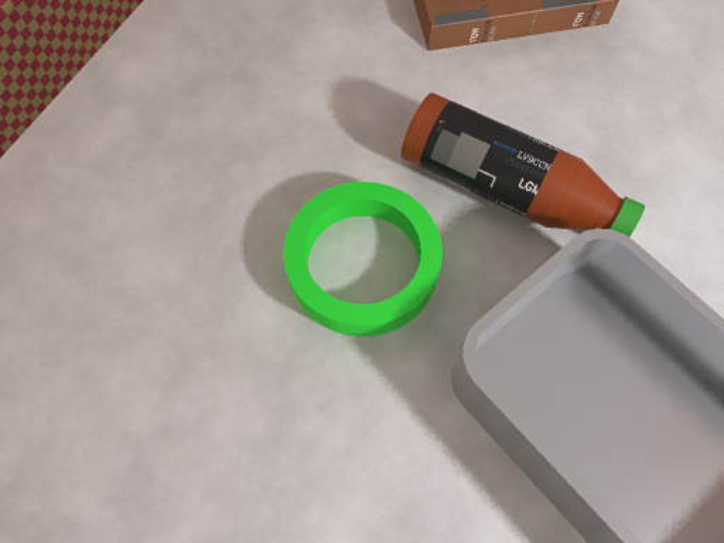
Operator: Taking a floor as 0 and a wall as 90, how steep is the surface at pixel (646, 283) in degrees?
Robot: 90
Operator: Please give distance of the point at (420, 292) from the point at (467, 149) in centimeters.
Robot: 10.0
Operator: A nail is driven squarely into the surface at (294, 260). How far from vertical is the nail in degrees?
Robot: 0
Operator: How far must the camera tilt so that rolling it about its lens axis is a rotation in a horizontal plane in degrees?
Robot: 24
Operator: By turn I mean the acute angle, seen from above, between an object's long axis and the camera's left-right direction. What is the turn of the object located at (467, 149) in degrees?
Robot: 30
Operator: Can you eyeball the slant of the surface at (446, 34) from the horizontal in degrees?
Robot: 90
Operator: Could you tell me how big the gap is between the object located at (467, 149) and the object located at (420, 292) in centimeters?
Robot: 2.6
